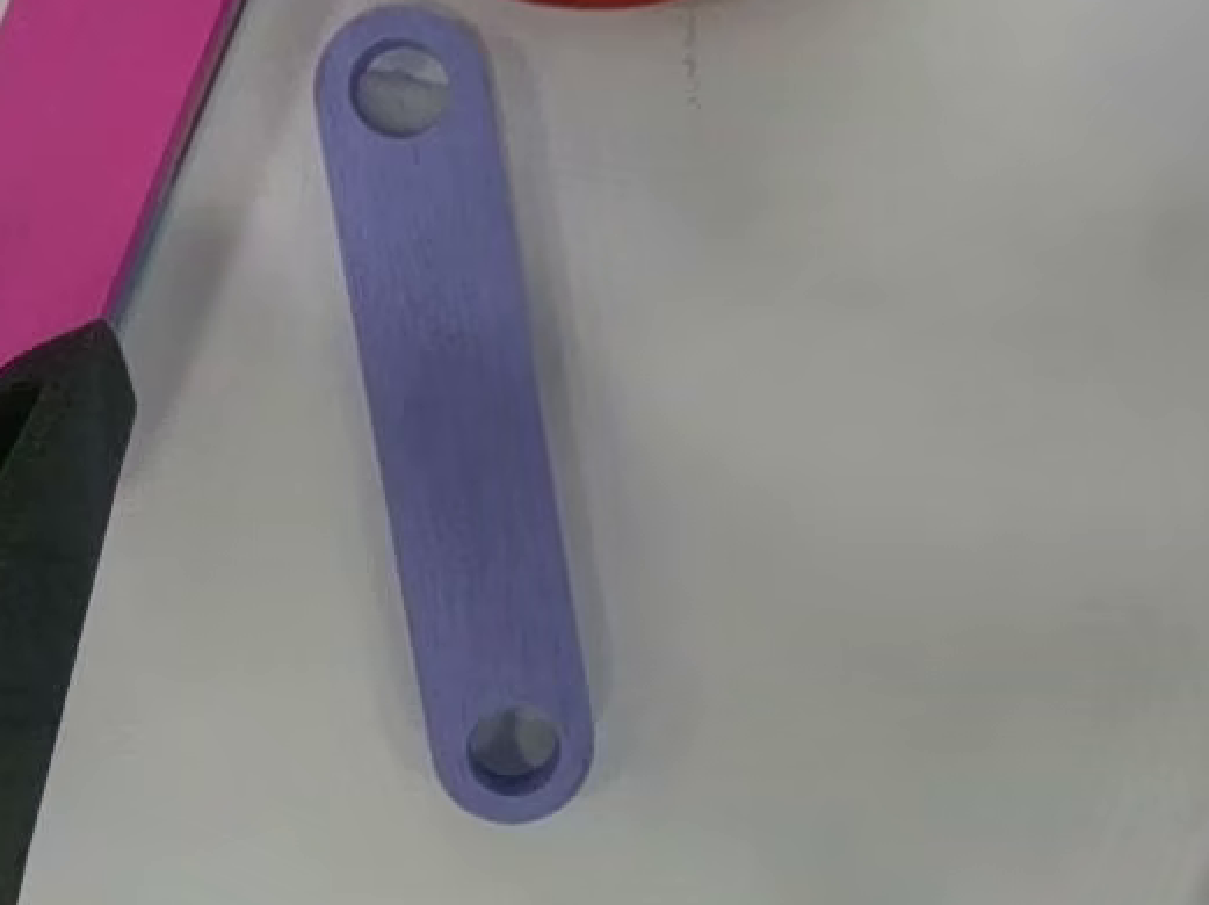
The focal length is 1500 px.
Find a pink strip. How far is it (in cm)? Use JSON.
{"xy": [131, 3], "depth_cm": 14.8}
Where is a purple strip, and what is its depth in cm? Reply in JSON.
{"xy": [455, 411], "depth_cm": 16.0}
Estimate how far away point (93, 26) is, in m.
0.148
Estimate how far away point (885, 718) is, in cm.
17.2
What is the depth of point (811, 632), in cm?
17.0
